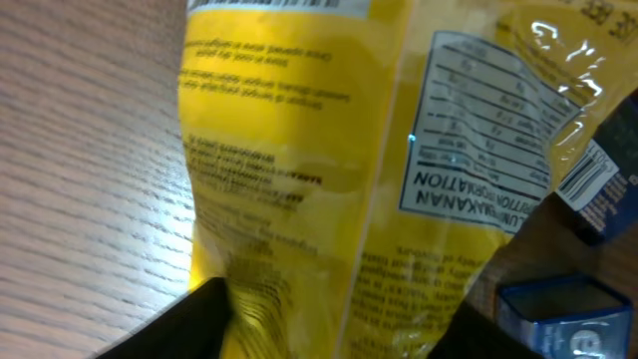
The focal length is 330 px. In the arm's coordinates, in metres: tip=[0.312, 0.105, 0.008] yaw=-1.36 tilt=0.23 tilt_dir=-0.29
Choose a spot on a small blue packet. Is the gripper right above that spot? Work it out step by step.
Small blue packet: pixel (565, 314)
Going straight down, the gripper lands at: (318, 294)
Error right in the picture ≈ 0.085 m
Error up in the picture ≈ -0.016 m
Picture right, in the arm's axes = (cos(yaw), sin(yaw)) = (cos(-1.36), sin(-1.36)) = (0.209, -0.978)
Picture up, in the arm's axes = (-sin(yaw), cos(yaw)) = (0.978, 0.209)
Move = error right * picture right + error up * picture up = 0.085 * (0.209, -0.978) + (-0.016) * (0.978, 0.209) = (0.002, -0.086) m
Target = tip + move = (0.312, 0.105) + (0.002, -0.086) = (0.314, 0.019) m
Length of the move = sqrt(0.002^2 + (-0.086)^2) = 0.086 m
Lined up (within 0.02 m)? 0.086 >= 0.02, so no
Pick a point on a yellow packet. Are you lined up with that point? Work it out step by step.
Yellow packet: pixel (393, 118)
Going straight down, the gripper lands at: (318, 294)
Error right in the picture ≈ 0.012 m
Error up in the picture ≈ 0.052 m
Picture right, in the arm's axes = (cos(yaw), sin(yaw)) = (cos(-1.36), sin(-1.36)) = (0.209, -0.978)
Picture up, in the arm's axes = (-sin(yaw), cos(yaw)) = (0.978, 0.209)
Move = error right * picture right + error up * picture up = 0.012 * (0.209, -0.978) + 0.052 * (0.978, 0.209) = (0.053, -0.001) m
Target = tip + move = (0.312, 0.105) + (0.053, -0.001) = (0.365, 0.104) m
Length of the move = sqrt(0.053^2 + (-0.001)^2) = 0.053 m
Lined up (within 0.02 m)? 0.053 >= 0.02, so no
